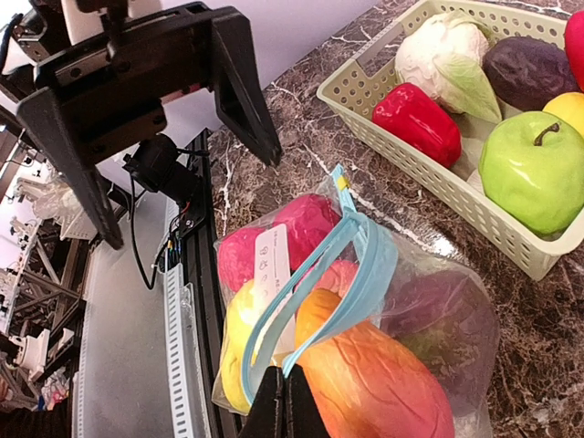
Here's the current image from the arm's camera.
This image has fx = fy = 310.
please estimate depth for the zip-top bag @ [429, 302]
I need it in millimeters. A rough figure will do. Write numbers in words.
one hundred eighty millimetres
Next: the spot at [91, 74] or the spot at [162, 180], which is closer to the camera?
the spot at [91, 74]
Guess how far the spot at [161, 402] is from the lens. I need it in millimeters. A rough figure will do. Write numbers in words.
three hundred fifty-five millimetres
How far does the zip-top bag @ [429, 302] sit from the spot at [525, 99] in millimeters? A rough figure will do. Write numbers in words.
one hundred ninety-nine millimetres
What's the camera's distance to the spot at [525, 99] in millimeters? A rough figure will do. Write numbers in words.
two hundred three millimetres
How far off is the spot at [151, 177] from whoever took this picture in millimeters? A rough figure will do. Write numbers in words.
four hundred seventy-one millimetres
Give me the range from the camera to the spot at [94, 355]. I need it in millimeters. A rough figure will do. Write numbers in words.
five hundred forty-one millimetres
